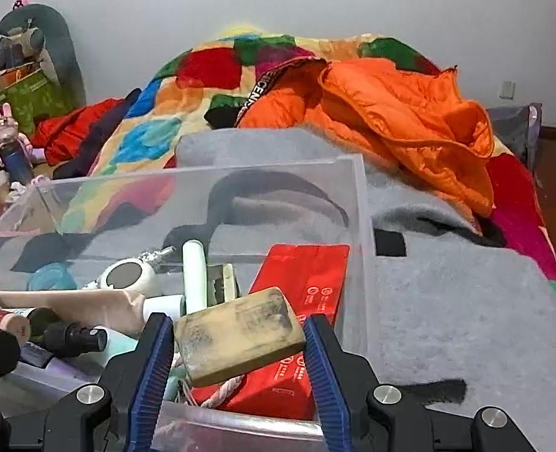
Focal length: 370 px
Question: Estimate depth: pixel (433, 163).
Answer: Roughly 387 millimetres from the viewpoint.

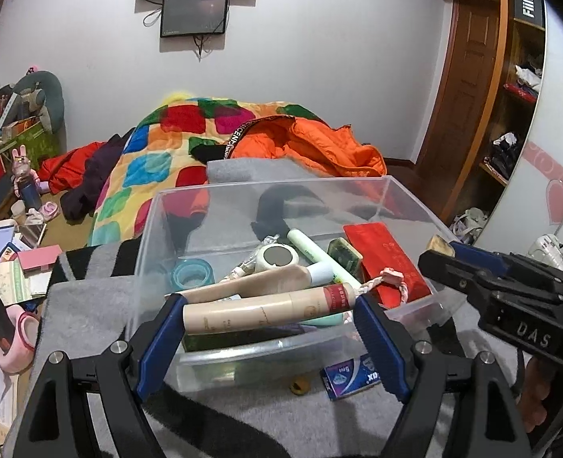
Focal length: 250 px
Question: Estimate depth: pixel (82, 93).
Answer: Roughly 1040 millimetres from the viewpoint.

